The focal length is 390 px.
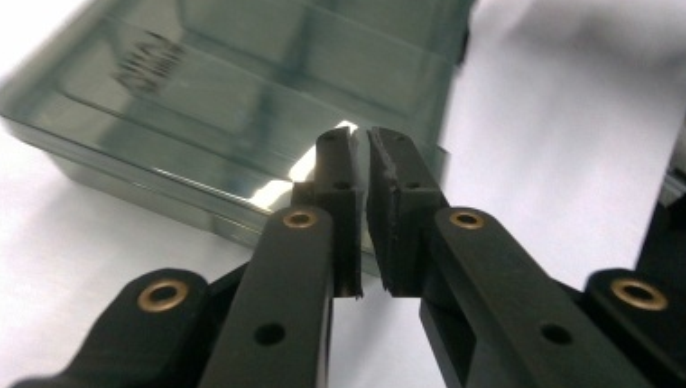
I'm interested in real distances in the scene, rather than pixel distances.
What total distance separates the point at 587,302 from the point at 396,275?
1.52 inches

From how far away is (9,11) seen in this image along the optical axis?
180 mm

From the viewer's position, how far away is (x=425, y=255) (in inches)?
3.47

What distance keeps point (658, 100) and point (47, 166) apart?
343 mm

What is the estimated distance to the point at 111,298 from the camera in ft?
0.44

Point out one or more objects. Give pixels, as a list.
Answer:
- box (226, 80)

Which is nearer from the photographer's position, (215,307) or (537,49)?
(215,307)

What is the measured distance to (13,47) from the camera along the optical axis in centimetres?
17.2

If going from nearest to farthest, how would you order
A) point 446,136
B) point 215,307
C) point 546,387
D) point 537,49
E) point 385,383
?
point 546,387 → point 215,307 → point 385,383 → point 446,136 → point 537,49

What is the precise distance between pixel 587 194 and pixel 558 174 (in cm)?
1.8

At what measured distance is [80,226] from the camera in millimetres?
144

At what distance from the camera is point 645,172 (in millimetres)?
223

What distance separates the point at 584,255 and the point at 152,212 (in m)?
0.19

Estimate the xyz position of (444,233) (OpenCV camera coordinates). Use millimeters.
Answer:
(20, 8, 76)

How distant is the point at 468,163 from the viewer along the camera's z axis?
197 mm

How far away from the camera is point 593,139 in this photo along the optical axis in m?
0.23

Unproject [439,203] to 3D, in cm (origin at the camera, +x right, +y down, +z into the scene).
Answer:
(2.2, 0.2, 8.8)

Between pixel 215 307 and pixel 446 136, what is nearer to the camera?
pixel 215 307
